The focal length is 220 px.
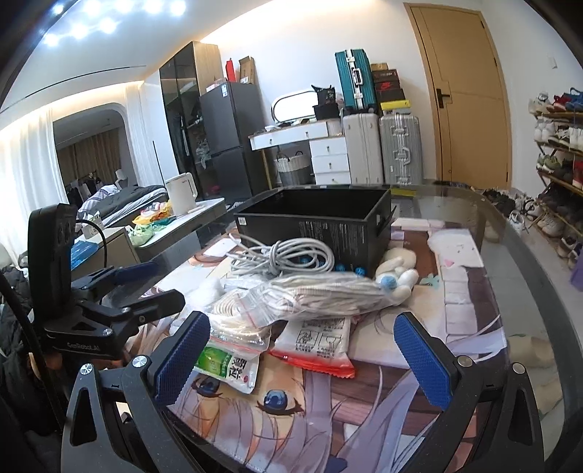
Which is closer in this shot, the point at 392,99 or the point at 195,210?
the point at 195,210

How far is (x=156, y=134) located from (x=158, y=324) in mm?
3691

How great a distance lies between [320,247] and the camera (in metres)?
0.213

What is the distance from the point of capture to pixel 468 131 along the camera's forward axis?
1.552 m

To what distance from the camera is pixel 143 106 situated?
236.8 centimetres

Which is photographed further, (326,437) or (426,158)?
(426,158)

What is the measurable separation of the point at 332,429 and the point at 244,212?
0.271 metres

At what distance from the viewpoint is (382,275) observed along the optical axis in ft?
0.666

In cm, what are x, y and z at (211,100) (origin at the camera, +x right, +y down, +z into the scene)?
(-102.7, -171.4, 194.8)

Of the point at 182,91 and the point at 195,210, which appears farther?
the point at 182,91

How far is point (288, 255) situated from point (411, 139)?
1.806m

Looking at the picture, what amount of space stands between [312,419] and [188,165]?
3293 mm

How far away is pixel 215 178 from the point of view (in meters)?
2.607

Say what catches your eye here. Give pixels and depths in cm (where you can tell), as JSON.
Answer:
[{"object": "red-edged packet", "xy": [317, 346], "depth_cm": 14.5}, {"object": "glass table", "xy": [525, 262]}, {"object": "open black box", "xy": [317, 222], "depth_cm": 22.1}, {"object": "small white plush", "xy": [397, 269], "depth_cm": 19.4}, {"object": "coiled white cable", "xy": [284, 255]}, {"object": "white kettle", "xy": [180, 193], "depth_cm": 108.4}]

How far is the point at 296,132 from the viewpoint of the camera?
1.888m

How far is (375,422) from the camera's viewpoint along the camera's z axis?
105 millimetres

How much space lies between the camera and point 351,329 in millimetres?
175

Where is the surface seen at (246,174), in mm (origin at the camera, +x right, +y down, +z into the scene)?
(-612, -851, 2303)
